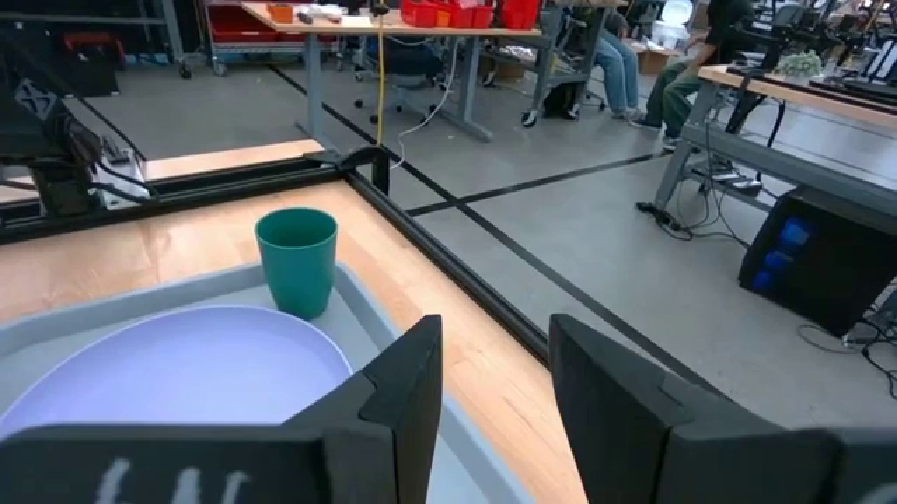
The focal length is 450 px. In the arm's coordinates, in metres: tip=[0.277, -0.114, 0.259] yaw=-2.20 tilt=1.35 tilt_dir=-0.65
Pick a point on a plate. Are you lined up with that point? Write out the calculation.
Plate: at (210, 364)
Where the gripper would land if lowered vertically: below the image
Error right in the image ≈ -0.211 m
Error up in the image ≈ 0.208 m
Image right, in the arm's axes = (cos(yaw), sin(yaw)) = (cos(-2.20), sin(-2.20)) = (-0.589, -0.808)
Image up, in the arm's axes = (-sin(yaw), cos(yaw)) = (0.808, -0.589)
Move = error right · image right + error up · image up = -0.211 · (-0.589, -0.808) + 0.208 · (0.808, -0.589) = (0.292, 0.048) m
Goal = tip + move = (0.277, -0.114) + (0.292, 0.048) = (0.569, -0.066) m
Length of the move = √(0.292² + 0.048²) = 0.296 m
Lined up (within 0.02 m)? 0.296 ≥ 0.02, so no
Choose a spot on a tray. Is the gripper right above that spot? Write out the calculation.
Tray: at (471, 478)
Where the gripper would land if lowered vertically: below the image
Error right in the image ≈ 0.030 m
Error up in the image ≈ 0.121 m
Image right, in the arm's axes = (cos(yaw), sin(yaw)) = (cos(-2.20), sin(-2.20)) = (-0.589, -0.808)
Image up, in the arm's axes = (-sin(yaw), cos(yaw)) = (0.808, -0.589)
Move = error right · image right + error up · image up = 0.030 · (-0.589, -0.808) + 0.121 · (0.808, -0.589) = (0.080, -0.096) m
Goal = tip + move = (0.277, -0.114) + (0.080, -0.096) = (0.357, -0.210) m
Length of the move = √(0.080² + (-0.096)²) = 0.125 m
Lined up (within 0.02 m)? 0.125 ≥ 0.02, so no
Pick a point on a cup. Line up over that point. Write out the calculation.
Cup: at (297, 230)
Where the gripper would land if lowered vertically: below the image
Error right in the image ≈ -0.159 m
Error up in the image ≈ 0.334 m
Image right, in the arm's axes = (cos(yaw), sin(yaw)) = (cos(-2.20), sin(-2.20)) = (-0.589, -0.808)
Image up, in the arm's axes = (-sin(yaw), cos(yaw)) = (0.808, -0.589)
Move = error right · image right + error up · image up = -0.159 · (-0.589, -0.808) + 0.334 · (0.808, -0.589) = (0.364, -0.068) m
Goal = tip + move = (0.277, -0.114) + (0.364, -0.068) = (0.641, -0.182) m
Length of the move = √(0.364² + (-0.068)²) = 0.370 m
Lined up before the move (within 0.02 m)? 0.370 ≥ 0.02, so no
